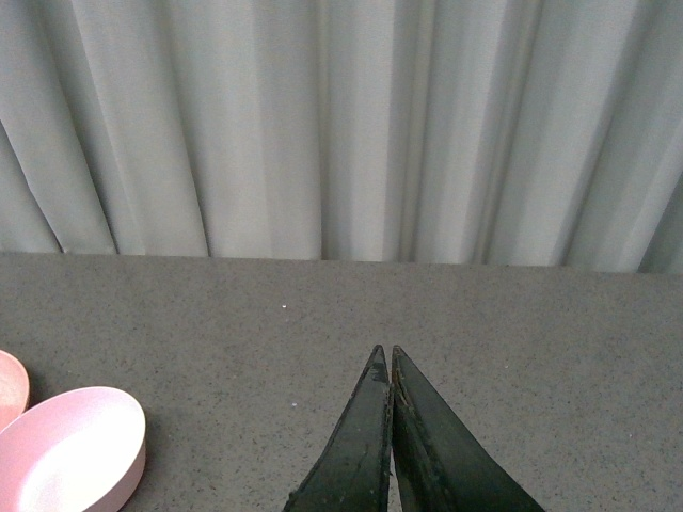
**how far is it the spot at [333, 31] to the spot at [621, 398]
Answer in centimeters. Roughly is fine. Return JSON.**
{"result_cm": 52}

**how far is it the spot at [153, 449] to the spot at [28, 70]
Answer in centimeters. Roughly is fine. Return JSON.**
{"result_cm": 46}

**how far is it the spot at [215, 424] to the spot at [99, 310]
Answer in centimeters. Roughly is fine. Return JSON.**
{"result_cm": 26}

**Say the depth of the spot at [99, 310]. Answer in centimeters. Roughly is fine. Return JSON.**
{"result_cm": 55}

